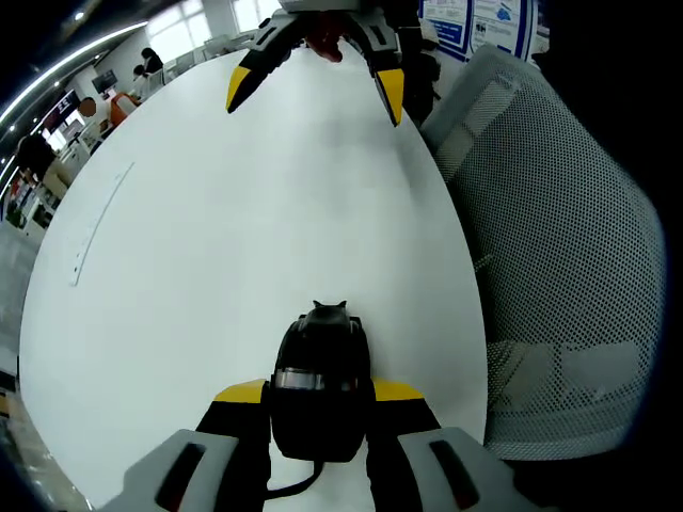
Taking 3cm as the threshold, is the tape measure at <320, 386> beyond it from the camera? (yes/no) yes
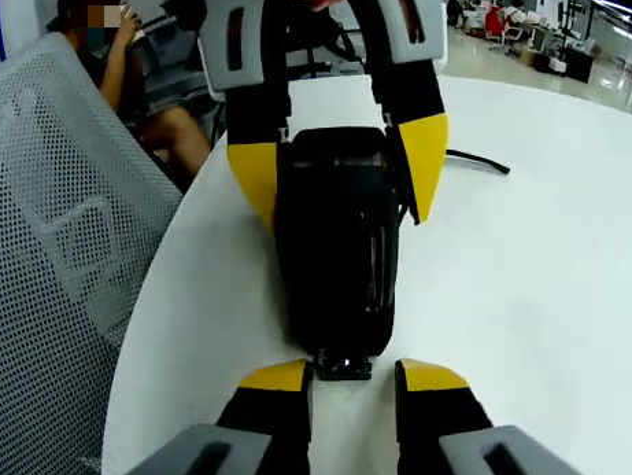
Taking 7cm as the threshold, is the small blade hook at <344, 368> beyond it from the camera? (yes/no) yes
